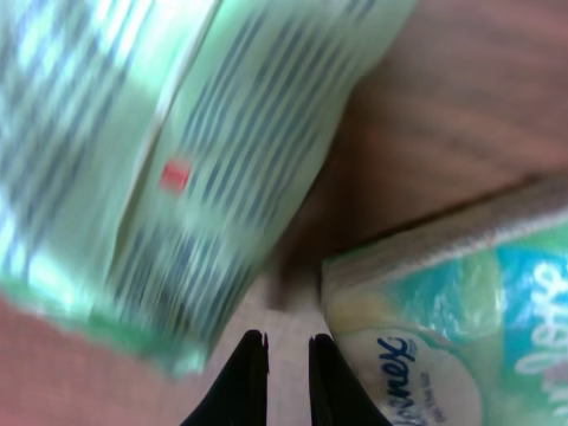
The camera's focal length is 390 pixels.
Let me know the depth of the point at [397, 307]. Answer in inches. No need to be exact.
4 in
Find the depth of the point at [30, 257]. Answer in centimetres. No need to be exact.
7 cm
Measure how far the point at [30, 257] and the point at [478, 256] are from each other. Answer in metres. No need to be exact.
0.09 m
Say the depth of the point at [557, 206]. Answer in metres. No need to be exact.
0.09 m
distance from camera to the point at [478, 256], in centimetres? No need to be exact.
9 cm
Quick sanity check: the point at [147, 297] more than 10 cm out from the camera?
Nope
